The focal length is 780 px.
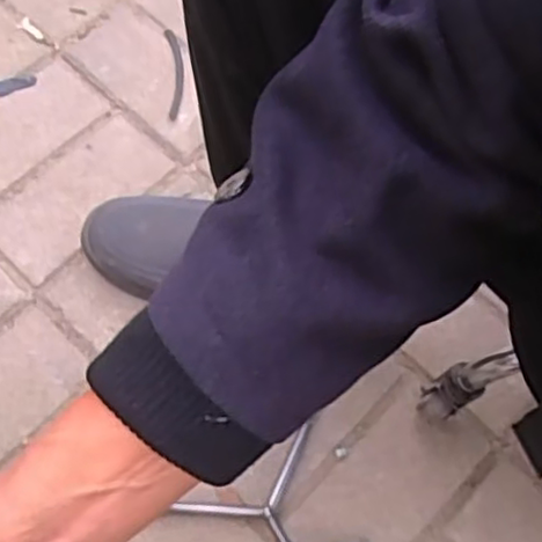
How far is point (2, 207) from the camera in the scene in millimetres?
763

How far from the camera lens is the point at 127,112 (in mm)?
818

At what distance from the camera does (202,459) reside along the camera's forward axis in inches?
12.46

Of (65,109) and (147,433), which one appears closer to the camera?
(147,433)

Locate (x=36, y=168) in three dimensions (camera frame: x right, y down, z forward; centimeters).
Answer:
(-23.6, -10.3, 77.6)

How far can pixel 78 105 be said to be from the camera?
816mm

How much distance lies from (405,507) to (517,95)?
494 mm

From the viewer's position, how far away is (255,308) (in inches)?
11.80

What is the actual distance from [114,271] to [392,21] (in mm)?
478

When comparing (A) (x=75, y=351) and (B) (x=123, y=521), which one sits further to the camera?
(A) (x=75, y=351)

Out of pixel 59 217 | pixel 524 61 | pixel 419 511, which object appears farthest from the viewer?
pixel 59 217

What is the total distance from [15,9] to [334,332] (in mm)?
712

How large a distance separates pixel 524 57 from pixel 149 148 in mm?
581

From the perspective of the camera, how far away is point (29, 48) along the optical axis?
840 millimetres

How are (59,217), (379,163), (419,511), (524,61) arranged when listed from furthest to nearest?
(59,217), (419,511), (379,163), (524,61)

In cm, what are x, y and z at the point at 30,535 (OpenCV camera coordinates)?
(-9.5, 10.5, 30.6)

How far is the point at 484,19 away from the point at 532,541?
549 mm

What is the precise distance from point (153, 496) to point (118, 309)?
420mm

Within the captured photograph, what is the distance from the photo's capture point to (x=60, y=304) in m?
0.729

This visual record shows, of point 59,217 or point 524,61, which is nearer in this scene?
point 524,61

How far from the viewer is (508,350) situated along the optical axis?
0.624 meters

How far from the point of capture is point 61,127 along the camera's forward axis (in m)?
0.804

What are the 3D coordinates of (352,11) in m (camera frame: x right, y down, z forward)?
(0.031, -0.099, 0.300)
